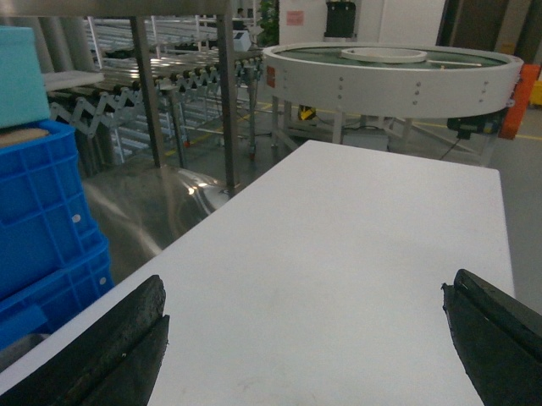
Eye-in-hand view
distance from the steel shelf posts @ (x=227, y=94) to the teal box @ (x=21, y=76) is roughly 31.4 in
Straight-line distance, the white table @ (x=356, y=245) to the point at (x=68, y=268): 16.0 in.
The teal box @ (x=21, y=76) appears at a camera distance of 15.4 in.
The distance between the camera and the point at (x=489, y=315) comes out to 3.3 in.
Seen from the camera, the steel shelf posts @ (x=227, y=94) lie at a depth of 44.9 in.
The estimated depth of the white table @ (x=356, y=245) from the camera is 21.7 in.
The distance from the point at (x=63, y=204) to the point at (x=255, y=306) is 10.3 in.
